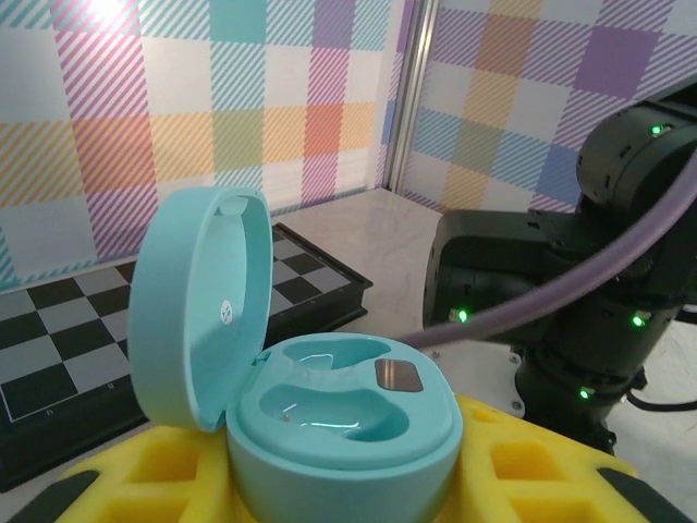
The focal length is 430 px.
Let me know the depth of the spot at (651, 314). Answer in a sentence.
The depth of the spot at (651, 314) is 202mm.

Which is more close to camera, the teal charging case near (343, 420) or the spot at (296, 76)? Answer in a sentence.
In the depth comparison of the teal charging case near (343, 420) and the spot at (296, 76), the closer one is the teal charging case near (343, 420).

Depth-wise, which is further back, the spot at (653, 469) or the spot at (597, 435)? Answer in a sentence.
Comparing how far the spot at (653, 469) and the spot at (597, 435) are from the camera, the farther is the spot at (653, 469).

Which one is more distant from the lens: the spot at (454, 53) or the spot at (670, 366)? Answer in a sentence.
Comparing how far the spot at (454, 53) and the spot at (670, 366) are from the camera, the farther is the spot at (454, 53).

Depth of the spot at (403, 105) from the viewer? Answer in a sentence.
In this image, the depth of the spot at (403, 105) is roughly 860mm.

